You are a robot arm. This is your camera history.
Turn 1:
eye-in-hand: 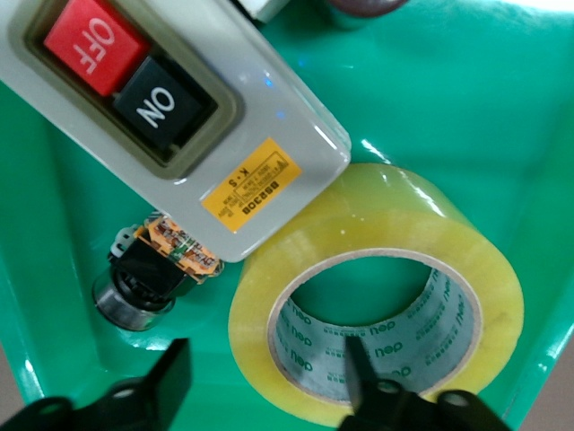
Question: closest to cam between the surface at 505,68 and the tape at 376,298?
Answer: The surface at 505,68.

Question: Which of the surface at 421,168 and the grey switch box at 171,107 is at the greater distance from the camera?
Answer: The surface at 421,168.

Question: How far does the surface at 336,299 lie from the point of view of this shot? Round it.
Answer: About 0.18 m.

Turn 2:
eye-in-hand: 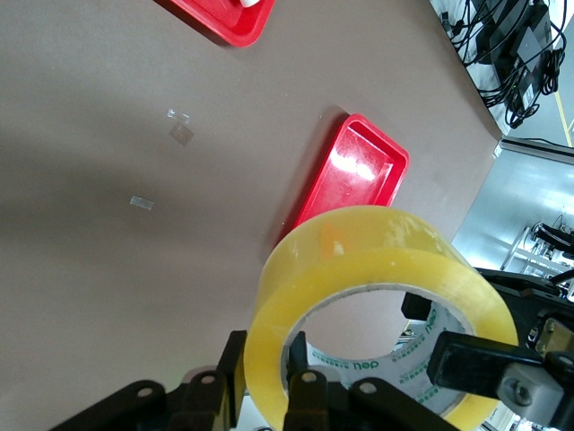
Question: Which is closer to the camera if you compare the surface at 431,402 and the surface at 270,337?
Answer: The surface at 270,337.

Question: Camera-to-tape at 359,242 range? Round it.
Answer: About 0.12 m.

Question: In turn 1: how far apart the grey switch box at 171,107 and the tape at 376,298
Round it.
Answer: About 0.14 m.

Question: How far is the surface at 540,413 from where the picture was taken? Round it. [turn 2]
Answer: About 0.13 m.

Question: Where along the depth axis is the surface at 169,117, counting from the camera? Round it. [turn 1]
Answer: About 0.09 m.

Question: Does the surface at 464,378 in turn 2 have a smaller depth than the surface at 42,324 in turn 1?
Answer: Yes.

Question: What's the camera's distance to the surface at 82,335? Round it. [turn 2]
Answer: About 0.52 m.

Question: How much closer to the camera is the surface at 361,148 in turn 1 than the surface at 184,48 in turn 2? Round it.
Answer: 0.31 m.

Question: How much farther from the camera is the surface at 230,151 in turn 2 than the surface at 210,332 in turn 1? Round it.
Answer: 0.36 m.

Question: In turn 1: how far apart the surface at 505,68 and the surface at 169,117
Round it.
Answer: About 0.13 m.

